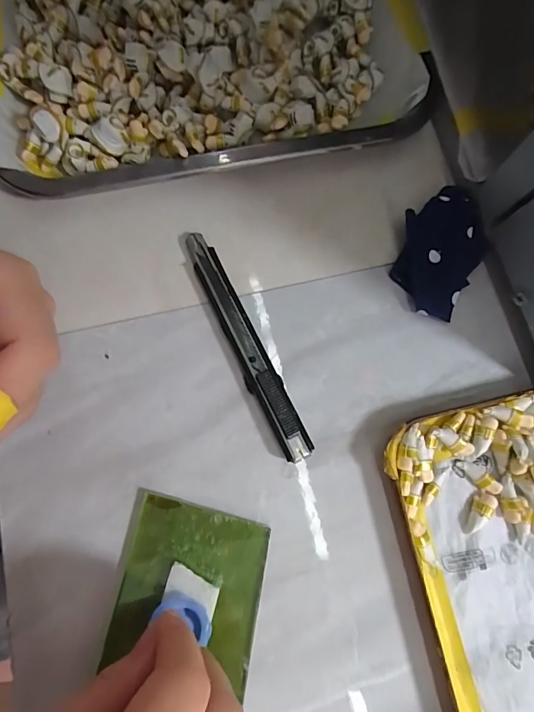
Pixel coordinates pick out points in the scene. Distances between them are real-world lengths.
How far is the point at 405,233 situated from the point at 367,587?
0.619ft

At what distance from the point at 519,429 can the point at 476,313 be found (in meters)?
0.065

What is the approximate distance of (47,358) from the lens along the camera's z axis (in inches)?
5.32

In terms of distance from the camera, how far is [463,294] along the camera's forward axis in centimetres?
22.7

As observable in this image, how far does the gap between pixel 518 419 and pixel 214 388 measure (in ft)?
0.508

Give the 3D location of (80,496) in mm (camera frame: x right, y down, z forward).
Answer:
(-95, 71, 199)

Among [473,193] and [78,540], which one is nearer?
[78,540]

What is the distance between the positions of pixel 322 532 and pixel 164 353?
4.86 inches

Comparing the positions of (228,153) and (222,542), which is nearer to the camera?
(222,542)

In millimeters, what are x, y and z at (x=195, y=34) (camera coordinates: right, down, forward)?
(-43, -188, 230)

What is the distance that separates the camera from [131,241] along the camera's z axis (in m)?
0.231

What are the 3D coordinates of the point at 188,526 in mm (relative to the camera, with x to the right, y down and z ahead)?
(-39, 83, 195)

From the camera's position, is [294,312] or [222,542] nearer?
[222,542]

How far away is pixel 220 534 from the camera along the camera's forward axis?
196 millimetres

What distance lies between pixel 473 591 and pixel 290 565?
0.087 m

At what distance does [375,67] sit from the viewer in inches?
9.39

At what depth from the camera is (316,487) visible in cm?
20.7

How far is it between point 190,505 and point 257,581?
47 mm

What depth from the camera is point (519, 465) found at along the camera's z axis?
19.9cm

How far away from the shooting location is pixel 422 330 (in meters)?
0.227

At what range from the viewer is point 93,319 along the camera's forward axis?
21.8cm
